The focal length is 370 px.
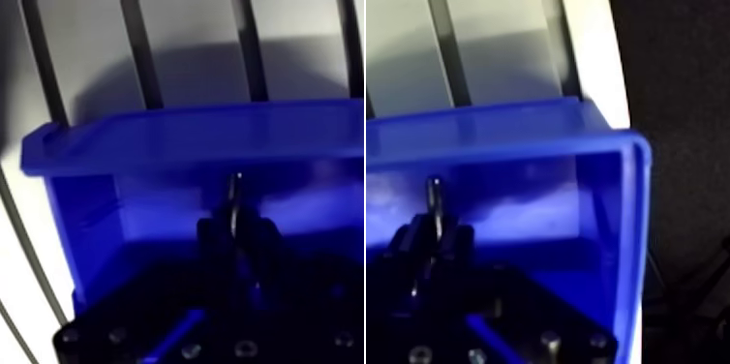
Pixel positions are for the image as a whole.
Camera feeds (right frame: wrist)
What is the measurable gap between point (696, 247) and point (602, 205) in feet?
4.13

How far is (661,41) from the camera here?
1001 millimetres

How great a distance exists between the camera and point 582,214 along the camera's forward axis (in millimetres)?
185

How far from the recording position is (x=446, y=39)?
159 mm

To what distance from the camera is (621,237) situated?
112mm

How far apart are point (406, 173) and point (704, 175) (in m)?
1.15

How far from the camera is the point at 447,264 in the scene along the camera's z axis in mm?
126

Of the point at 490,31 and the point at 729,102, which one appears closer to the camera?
the point at 490,31

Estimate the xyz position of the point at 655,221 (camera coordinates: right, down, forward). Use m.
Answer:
(0.368, 0.130, 1.221)

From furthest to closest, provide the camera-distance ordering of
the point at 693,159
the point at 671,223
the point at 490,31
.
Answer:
the point at 671,223 > the point at 693,159 > the point at 490,31

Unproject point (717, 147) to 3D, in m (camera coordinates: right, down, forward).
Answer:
(0.561, -0.114, 1.126)

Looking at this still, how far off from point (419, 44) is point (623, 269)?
0.425ft

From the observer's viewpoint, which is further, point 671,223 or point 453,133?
point 671,223

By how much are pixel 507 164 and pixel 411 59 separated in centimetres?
6.8

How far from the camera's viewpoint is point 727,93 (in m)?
1.06

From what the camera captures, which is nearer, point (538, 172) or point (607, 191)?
point (607, 191)

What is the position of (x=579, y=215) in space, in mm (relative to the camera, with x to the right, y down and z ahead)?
(16, 17, 186)

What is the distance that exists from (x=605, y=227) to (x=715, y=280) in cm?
131.1

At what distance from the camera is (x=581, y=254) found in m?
0.19

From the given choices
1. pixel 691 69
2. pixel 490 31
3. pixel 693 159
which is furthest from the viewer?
pixel 693 159

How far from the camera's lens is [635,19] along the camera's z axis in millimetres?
976

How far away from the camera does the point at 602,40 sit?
15.5cm

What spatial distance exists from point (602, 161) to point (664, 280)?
1306 mm
